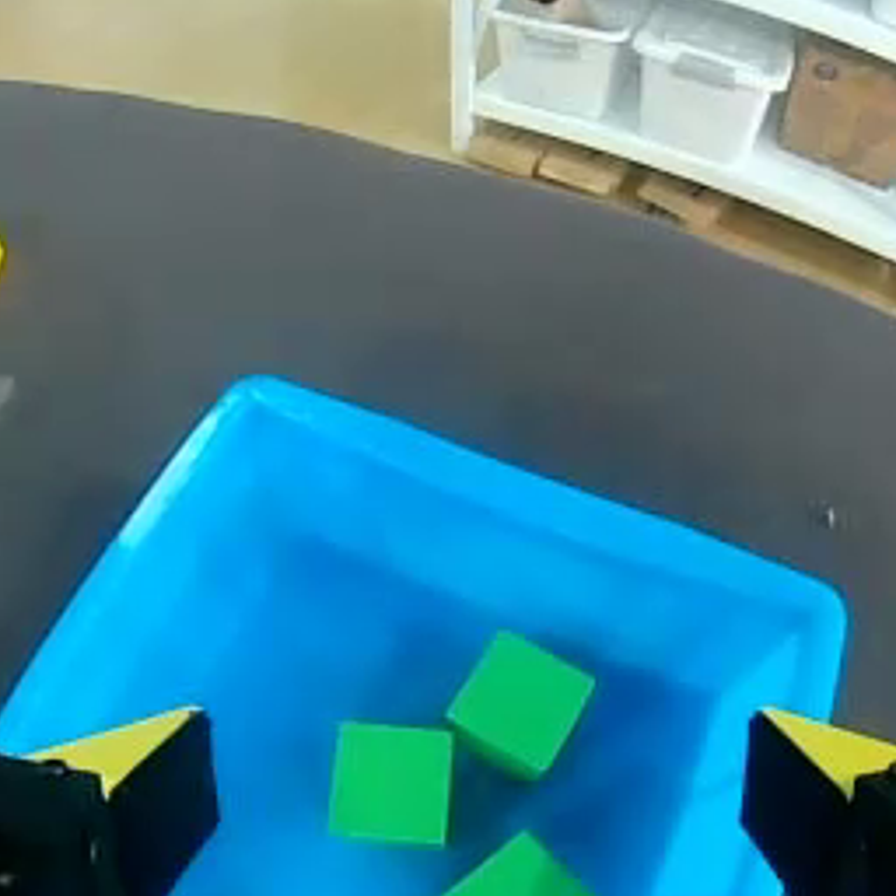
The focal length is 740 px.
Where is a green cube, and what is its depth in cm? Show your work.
Location: (519, 705)
Opposite edges: (469, 675), (567, 736)
Size in the image = sqrt((567 - 469)**2 + (736 - 675)**2) = 115 px
True size ~ 3.0 cm
Depth = focal length * true size / size in the image = 740 * 3.0 / 115 = 19.3 cm
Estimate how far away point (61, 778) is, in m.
0.073
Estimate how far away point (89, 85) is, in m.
1.807
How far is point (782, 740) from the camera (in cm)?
9.7
